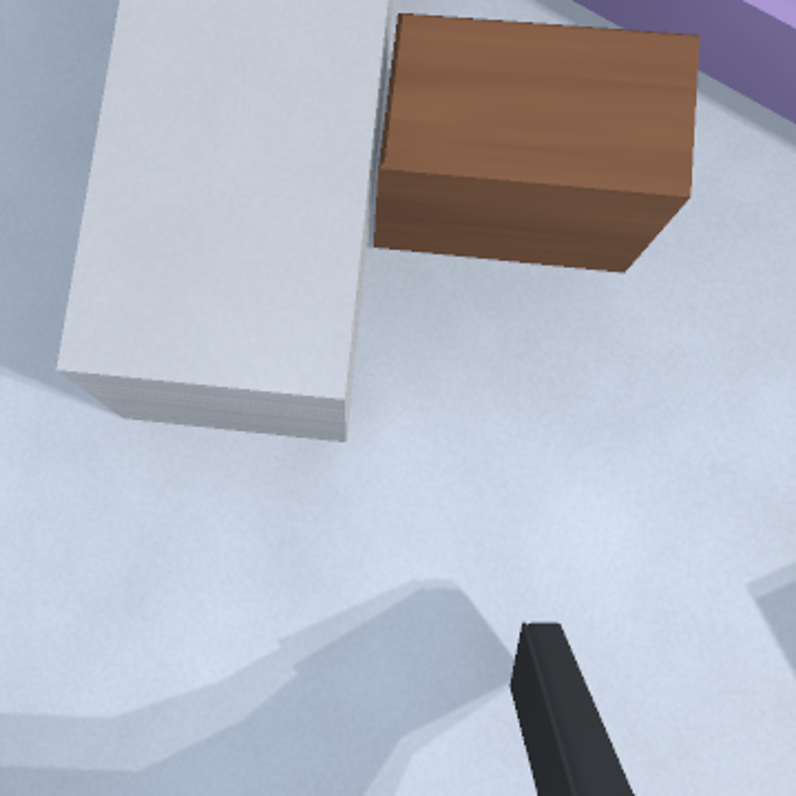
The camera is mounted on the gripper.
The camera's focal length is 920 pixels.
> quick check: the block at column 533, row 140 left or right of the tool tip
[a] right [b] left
[a] right
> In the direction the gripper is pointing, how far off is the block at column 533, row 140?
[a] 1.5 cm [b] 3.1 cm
[b] 3.1 cm
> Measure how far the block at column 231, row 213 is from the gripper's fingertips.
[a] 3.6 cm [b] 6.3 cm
[b] 6.3 cm
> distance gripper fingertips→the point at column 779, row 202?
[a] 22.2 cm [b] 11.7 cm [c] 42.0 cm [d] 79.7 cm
[b] 11.7 cm
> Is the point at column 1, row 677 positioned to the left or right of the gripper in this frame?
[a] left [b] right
[a] left
